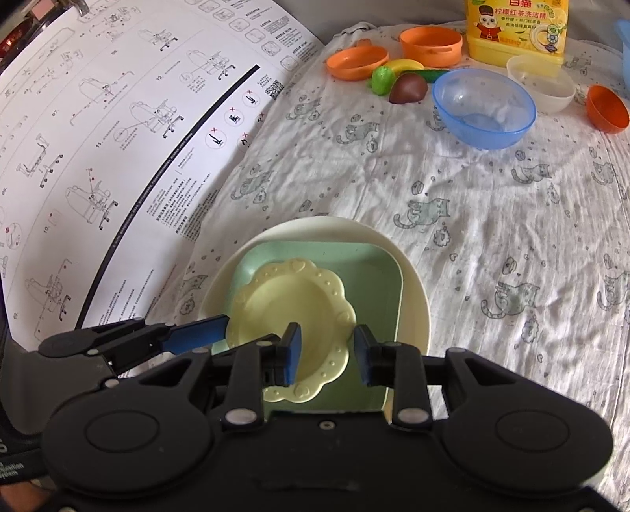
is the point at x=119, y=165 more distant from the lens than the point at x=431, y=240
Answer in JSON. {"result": true}
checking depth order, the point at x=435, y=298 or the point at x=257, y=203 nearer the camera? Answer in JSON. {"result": "point at x=435, y=298"}
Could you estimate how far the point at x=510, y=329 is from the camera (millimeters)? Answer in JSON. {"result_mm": 174}
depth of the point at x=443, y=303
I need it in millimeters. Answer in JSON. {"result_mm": 199}
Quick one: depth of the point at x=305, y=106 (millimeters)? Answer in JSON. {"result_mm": 359}
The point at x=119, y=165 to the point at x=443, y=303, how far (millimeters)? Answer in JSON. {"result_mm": 408}
